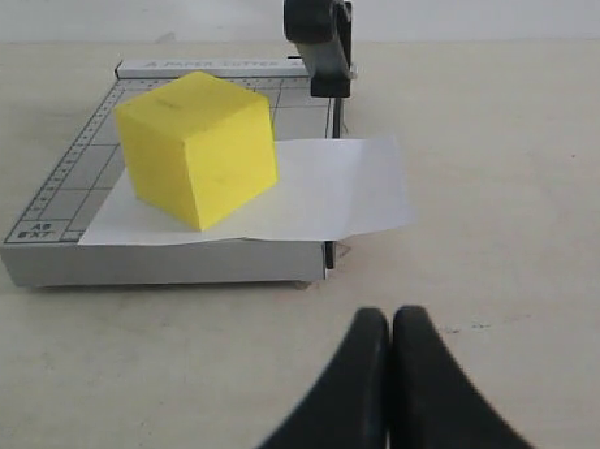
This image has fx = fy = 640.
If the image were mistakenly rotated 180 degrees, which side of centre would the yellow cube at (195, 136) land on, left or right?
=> right
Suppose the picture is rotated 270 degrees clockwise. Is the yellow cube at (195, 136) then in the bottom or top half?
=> bottom
